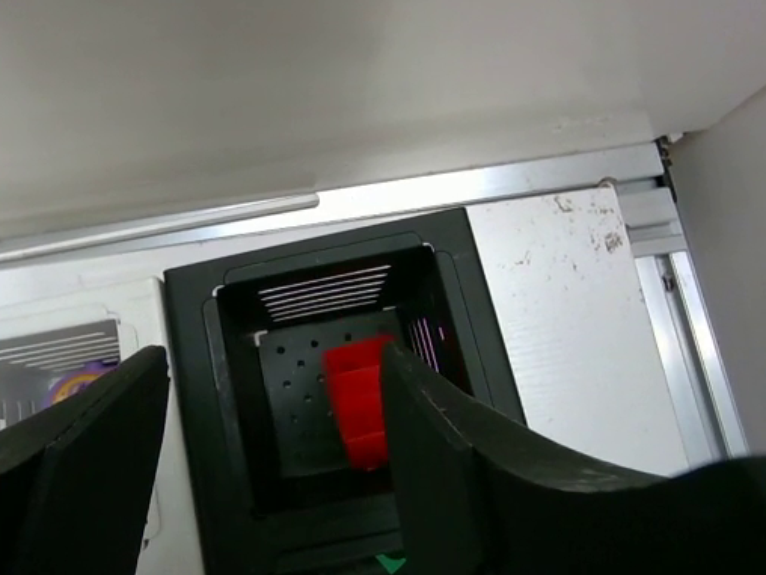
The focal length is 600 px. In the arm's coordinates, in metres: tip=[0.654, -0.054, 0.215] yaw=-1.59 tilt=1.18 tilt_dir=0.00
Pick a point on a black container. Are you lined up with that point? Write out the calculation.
Black container: pixel (288, 516)
Where the gripper would land, going straight down: (298, 409)
Gap right in the image ≈ 0.001 m
Gap up in the image ≈ -0.041 m
Image right, in the arm's axes = (cos(yaw), sin(yaw)) = (cos(-1.59), sin(-1.59)) = (-0.019, -1.000)
Image up, in the arm's axes = (-sin(yaw), cos(yaw)) = (1.000, -0.019)
Move = gap right × image right + gap up × image up = 0.001 × (-0.019, -1.000) + (-0.041) × (1.000, -0.019) = (-0.041, 0.000) m
New position = tip + move = (0.654, -0.054) + (-0.041, 0.000) = (0.613, -0.054) m
Distance to move = √((-0.041)² + 0.000²) = 0.041 m
Lined up (within 0.02 m)? 0.041 ≥ 0.02, so no
